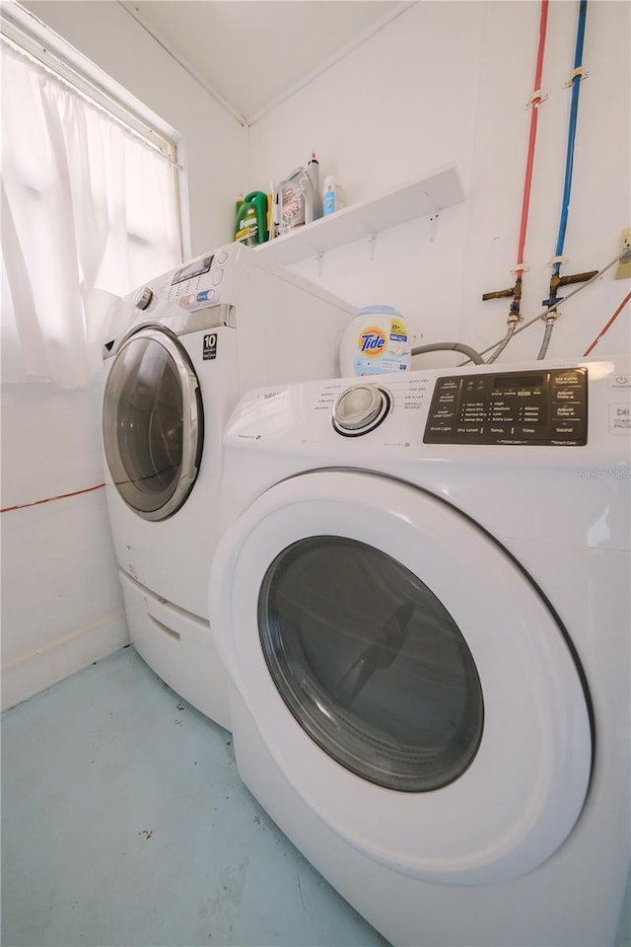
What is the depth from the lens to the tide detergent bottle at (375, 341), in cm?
105.5
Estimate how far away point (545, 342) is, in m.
1.022
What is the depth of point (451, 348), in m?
1.108
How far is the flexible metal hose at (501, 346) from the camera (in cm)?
108.4
